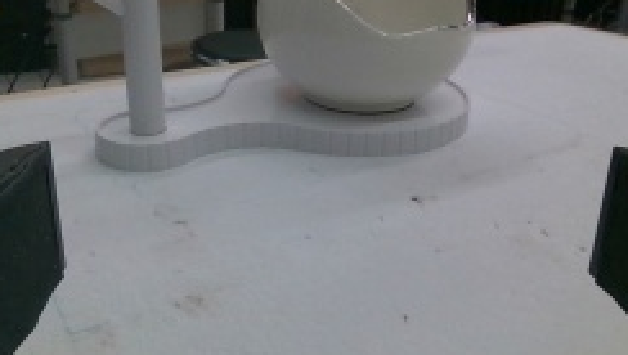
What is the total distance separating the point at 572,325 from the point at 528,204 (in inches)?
3.54

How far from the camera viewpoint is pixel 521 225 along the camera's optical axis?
26.8 cm

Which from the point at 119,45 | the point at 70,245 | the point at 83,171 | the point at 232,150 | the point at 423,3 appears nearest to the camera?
the point at 70,245

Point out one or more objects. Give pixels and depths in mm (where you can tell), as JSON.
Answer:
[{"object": "stand", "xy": [279, 129], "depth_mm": 328}, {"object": "bowl", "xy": [366, 21]}]

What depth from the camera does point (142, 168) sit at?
29.6 cm

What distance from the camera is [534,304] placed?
8.53 inches

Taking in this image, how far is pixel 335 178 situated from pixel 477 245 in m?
0.082

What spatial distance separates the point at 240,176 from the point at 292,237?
63 millimetres

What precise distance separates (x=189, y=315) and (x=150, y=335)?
0.015 metres

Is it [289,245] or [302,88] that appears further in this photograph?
[302,88]

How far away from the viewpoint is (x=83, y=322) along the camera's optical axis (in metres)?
0.191

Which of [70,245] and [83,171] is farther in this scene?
[83,171]

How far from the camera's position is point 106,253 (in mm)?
228

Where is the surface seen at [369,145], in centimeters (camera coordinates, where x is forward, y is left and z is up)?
(32.6, -3.1, 1.9)

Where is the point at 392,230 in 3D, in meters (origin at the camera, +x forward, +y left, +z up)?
(0.258, -0.035, -0.023)

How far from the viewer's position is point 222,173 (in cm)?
29.9

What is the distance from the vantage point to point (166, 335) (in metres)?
0.189

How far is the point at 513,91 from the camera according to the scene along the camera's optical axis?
0.457 m
